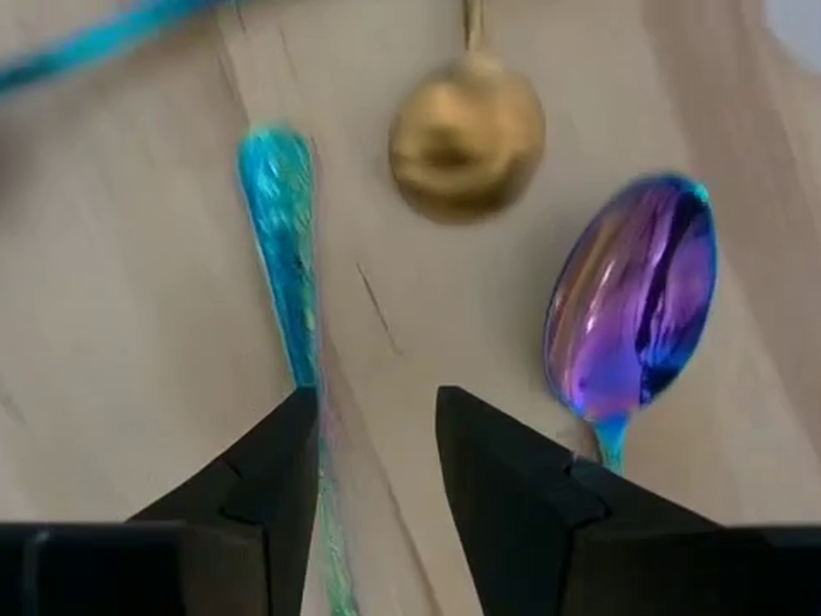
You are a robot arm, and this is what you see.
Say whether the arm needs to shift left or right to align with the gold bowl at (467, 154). Should be right.
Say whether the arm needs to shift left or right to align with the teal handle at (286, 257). Should be left.
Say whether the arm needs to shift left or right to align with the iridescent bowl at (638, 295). Should be right.
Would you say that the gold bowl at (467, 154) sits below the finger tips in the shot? No.
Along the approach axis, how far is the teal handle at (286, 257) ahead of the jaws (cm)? Estimated 4 cm.
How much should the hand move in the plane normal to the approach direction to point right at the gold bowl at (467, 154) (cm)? Shift 2 cm right and 4 cm up.
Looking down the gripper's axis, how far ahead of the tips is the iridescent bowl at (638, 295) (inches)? Roughly 1 in ahead of the tips.
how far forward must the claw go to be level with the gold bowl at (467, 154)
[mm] Estimated 48 mm.
